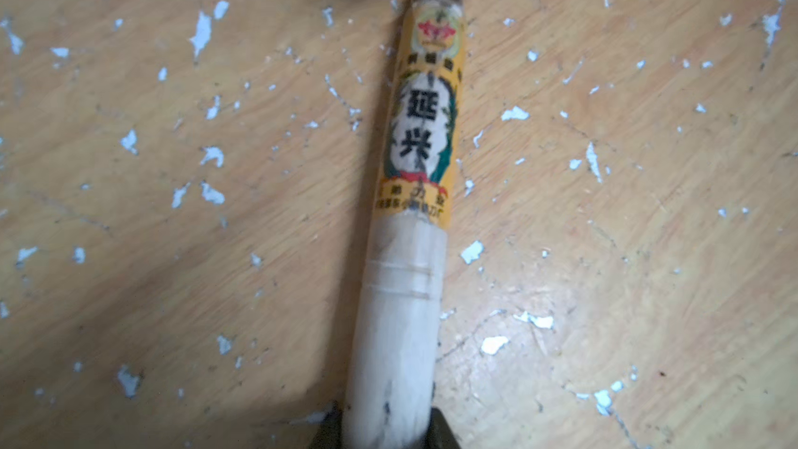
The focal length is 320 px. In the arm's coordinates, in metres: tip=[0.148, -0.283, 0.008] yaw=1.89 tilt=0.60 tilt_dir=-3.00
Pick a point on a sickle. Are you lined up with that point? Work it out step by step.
Sickle: at (419, 152)
Spot straight below the gripper: (378, 423)
Error right in the picture ≈ 0.011 m
Error up in the picture ≈ 0.073 m
Picture right, in the arm's axes = (cos(yaw), sin(yaw)) = (cos(1.89), sin(1.89)) = (-0.314, 0.949)
Picture up, in the arm's axes = (-sin(yaw), cos(yaw)) = (-0.949, -0.314)
Move = error right * picture right + error up * picture up = 0.011 * (-0.314, 0.949) + 0.073 * (-0.949, -0.314) = (-0.073, -0.012) m
Goal = tip + move = (0.148, -0.283) + (-0.073, -0.012) = (0.075, -0.295) m
Length of the move = sqrt((-0.073)^2 + (-0.012)^2) = 0.074 m
Lined up (within 0.02 m)? 0.074 >= 0.02, so no
